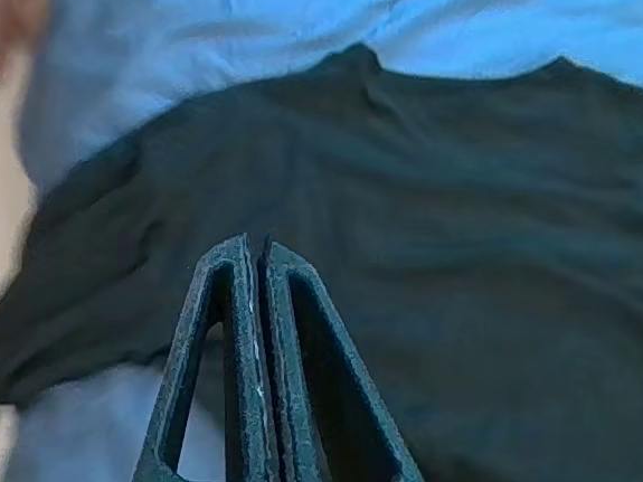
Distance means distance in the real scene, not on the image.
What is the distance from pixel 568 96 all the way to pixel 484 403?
0.833ft

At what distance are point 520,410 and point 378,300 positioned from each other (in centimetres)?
10.6

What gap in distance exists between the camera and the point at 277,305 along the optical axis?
107mm

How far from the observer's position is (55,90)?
52.3 cm

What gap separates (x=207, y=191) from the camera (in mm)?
458

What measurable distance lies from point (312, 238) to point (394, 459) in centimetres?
37.6

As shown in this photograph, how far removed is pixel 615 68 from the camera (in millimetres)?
615

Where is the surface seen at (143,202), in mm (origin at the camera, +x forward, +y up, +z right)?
(442, 24, -112)

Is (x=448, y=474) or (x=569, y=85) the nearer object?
(x=448, y=474)

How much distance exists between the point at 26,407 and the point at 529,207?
0.362 metres

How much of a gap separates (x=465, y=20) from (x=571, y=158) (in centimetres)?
13.6

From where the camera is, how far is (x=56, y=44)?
1.790 feet

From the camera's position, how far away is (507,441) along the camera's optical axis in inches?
17.37

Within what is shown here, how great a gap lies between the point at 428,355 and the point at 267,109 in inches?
7.59

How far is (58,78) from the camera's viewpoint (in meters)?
0.528

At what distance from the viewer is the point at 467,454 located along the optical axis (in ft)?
1.405

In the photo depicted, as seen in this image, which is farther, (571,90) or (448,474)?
(571,90)

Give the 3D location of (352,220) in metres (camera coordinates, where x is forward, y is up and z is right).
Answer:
(0.479, 0.012, 0.017)

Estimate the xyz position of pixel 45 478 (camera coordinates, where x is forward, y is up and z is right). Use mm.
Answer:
(400, -140, -163)

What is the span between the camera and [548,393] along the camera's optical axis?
46.6 cm
